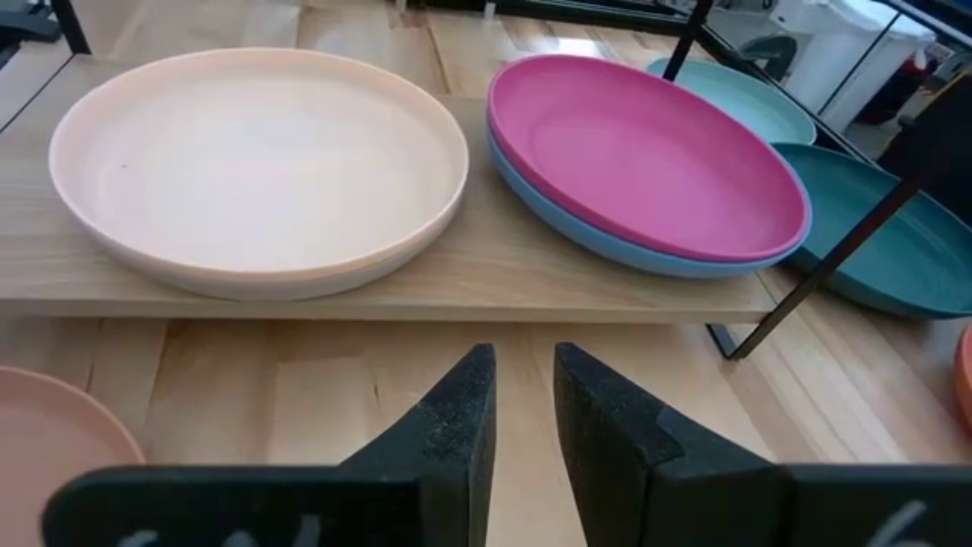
From this vantage point, how far off is the blue plate near column 609, row 242?
=> approximately 23.0 cm
What lateral offset separates the blue plate near column 609, row 242 from the gripper's fingertips?
=> right: 4.7 cm
